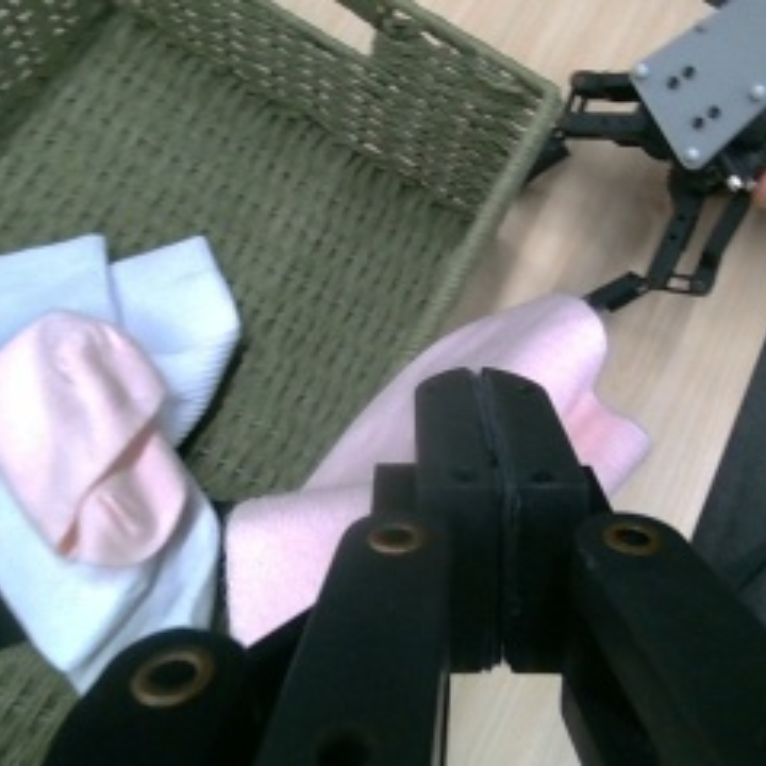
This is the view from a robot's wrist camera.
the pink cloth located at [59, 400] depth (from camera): 28.4 centimeters
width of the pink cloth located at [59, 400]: 7.1 centimeters
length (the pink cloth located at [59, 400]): 10.9 centimeters
